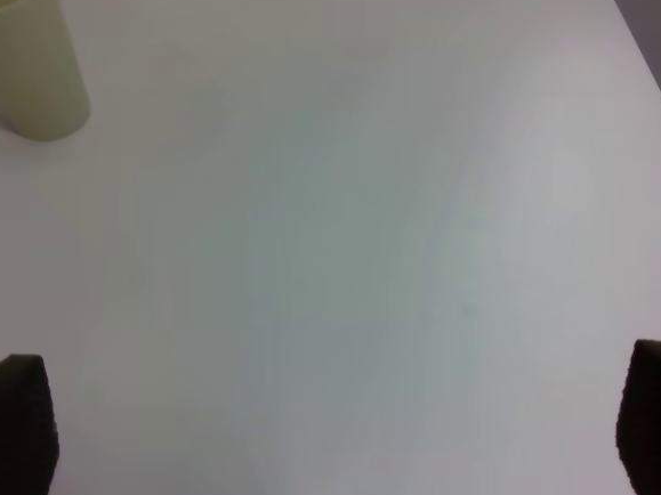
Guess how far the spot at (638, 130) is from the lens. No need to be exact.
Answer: 0.50 metres
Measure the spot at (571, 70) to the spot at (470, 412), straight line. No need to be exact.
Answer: 0.31 metres
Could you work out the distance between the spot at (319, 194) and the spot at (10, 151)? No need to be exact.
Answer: 0.22 metres
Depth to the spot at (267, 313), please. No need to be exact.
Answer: 0.41 metres
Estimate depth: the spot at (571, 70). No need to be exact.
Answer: 0.54 metres
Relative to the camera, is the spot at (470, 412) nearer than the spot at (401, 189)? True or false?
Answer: True
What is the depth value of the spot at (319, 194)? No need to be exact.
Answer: 0.46 metres
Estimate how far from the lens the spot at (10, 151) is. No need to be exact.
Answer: 0.48 metres
